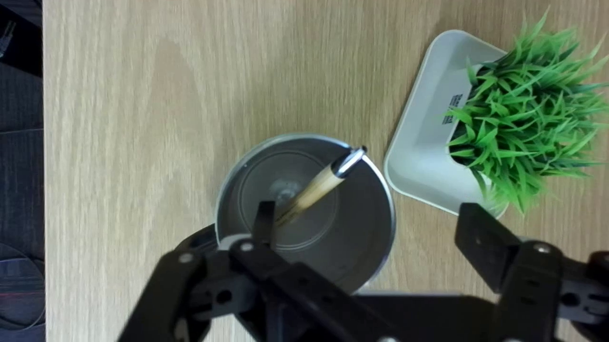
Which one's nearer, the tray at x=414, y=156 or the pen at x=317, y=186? The pen.
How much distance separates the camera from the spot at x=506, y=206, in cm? Roughly 29.9cm.
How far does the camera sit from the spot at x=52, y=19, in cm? Roughly 23.9cm.
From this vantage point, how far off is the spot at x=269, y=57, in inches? Roughly 10.3in.
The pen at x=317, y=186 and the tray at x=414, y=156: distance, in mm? Roughly 133mm.
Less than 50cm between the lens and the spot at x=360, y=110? Yes.
